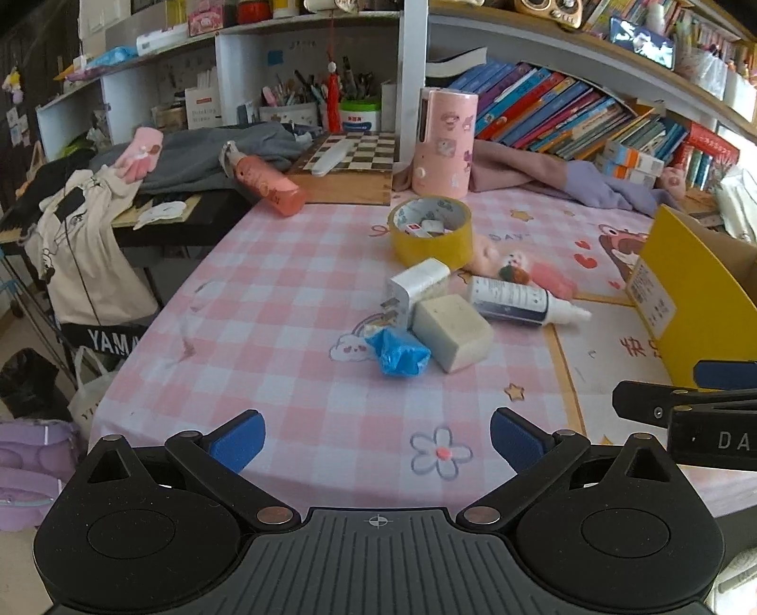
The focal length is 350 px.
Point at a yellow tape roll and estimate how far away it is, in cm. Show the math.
Location: (453, 248)
Endpoints: (390, 233), (472, 233)
Span in the image = 472 - 390 = 82 px
Actual span ≈ 8.0 cm
Distance = focal length · actual span / span in the image = 350 · 8.0 / 82 = 34.1 cm
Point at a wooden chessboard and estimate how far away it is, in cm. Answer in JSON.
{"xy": [361, 180], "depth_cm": 44.4}
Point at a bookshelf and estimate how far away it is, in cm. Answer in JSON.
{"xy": [556, 54], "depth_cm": 56.9}
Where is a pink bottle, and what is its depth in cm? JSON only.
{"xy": [443, 159], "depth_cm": 44.4}
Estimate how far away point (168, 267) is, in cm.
95.5
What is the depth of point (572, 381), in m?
0.253
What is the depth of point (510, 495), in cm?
6.5
